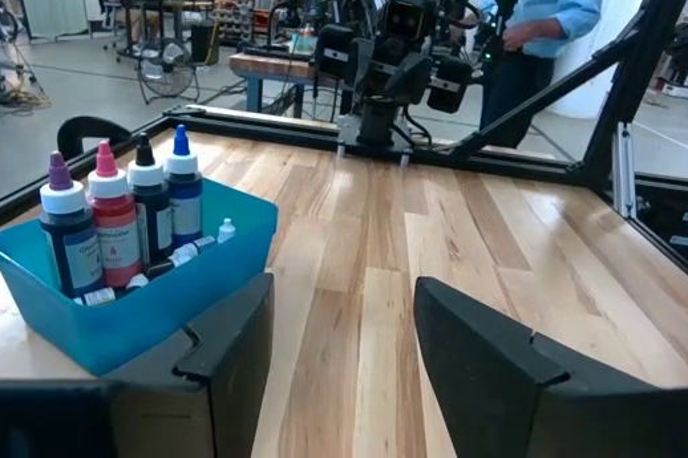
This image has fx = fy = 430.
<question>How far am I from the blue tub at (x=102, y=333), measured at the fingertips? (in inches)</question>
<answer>7.9 in.</answer>
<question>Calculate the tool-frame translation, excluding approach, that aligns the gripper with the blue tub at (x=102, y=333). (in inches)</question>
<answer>Left 5.3 in / down 3.6 in.</answer>
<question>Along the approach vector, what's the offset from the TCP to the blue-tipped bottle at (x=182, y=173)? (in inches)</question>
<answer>10.8 in.</answer>
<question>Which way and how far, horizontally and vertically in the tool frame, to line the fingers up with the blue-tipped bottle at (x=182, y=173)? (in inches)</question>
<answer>Left 5.0 in / down 1.3 in.</answer>
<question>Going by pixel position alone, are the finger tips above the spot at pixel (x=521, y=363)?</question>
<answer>Yes.</answer>
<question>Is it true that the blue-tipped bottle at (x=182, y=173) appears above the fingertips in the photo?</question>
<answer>Yes.</answer>
